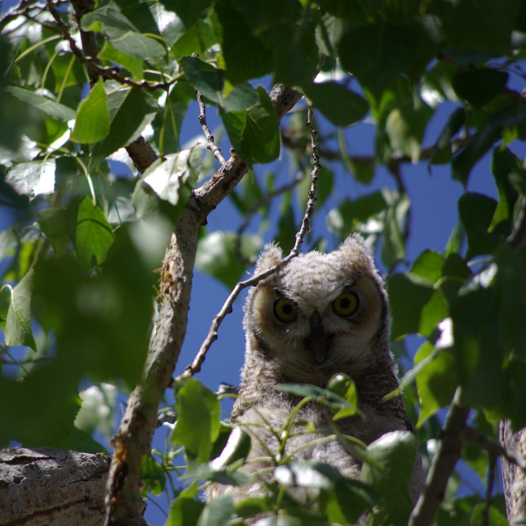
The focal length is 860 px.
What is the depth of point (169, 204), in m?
0.65
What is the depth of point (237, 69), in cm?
64.6
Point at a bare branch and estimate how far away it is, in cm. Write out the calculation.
Pixel: (270, 271)
Opposite edges: (179, 380), (318, 132)
Size in pixels = sqrt((318 - 179)^2 + (380 - 132)^2) = 284 px
Actual size: about 26.3 cm
Distance from the camera = focal length * actual size / size in pixels = 860 * 26.3 / 284 = 79.6 cm
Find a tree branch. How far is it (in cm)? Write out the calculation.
Pixel: (168, 336)
Opposite edges: (105, 522), (278, 85)
Size in pixels = sqrt((278 - 105)^2 + (522 - 85)^2) = 470 px
Actual size: about 38.7 cm
Distance from the camera = focal length * actual size / size in pixels = 860 * 38.7 / 470 = 70.8 cm
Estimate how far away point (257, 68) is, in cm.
64.7
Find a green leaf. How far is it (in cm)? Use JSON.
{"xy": [2, 401], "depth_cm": 48.7}
